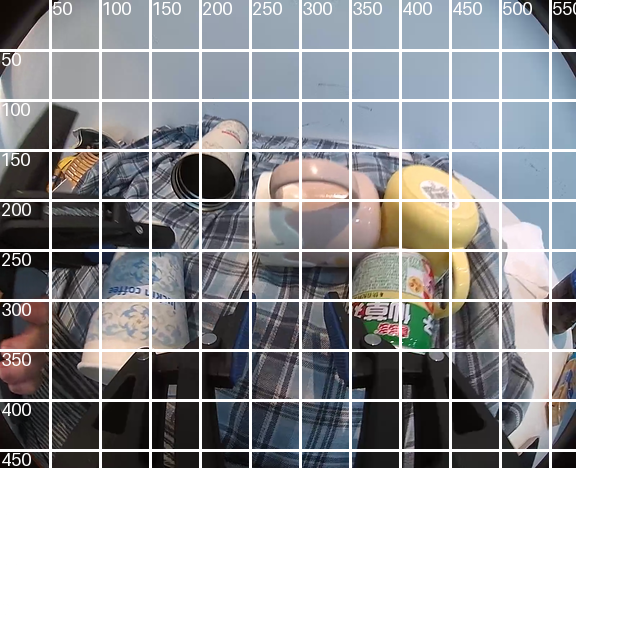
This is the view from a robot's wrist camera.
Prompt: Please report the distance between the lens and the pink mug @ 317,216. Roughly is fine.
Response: 147 millimeters

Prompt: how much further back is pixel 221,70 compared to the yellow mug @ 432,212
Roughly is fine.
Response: 191 millimeters

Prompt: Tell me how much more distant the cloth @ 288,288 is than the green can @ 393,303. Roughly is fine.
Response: 79 millimeters

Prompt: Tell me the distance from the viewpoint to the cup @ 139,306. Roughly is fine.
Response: 107 millimeters

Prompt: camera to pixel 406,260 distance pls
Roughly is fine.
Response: 126 millimeters

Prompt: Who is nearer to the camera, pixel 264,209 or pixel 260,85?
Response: pixel 264,209

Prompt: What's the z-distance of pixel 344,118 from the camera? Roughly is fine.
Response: 345 millimeters

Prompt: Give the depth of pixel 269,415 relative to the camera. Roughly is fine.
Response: 120 millimeters

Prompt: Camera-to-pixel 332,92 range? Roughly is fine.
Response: 313 millimeters

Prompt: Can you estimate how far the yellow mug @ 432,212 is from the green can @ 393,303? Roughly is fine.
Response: 65 millimeters

